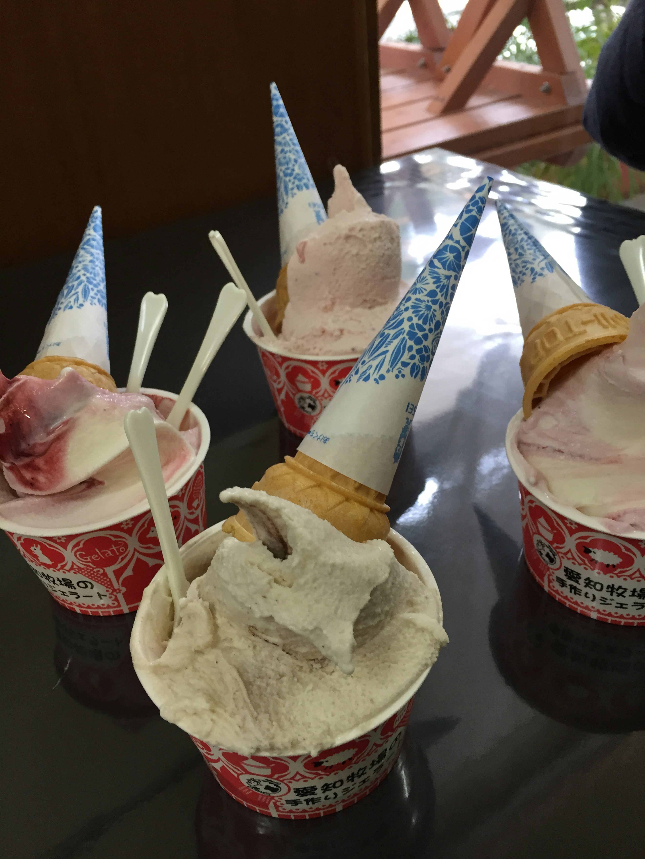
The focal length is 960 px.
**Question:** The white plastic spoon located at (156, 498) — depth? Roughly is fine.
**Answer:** 28 cm

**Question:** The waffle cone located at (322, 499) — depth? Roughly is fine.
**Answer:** 28 cm

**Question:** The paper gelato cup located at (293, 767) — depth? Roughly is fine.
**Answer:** 27 cm

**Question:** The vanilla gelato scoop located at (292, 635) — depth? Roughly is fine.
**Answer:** 27 cm

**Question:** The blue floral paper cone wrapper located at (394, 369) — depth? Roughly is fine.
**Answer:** 29 cm

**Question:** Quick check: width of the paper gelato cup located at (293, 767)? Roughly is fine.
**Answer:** 9 cm

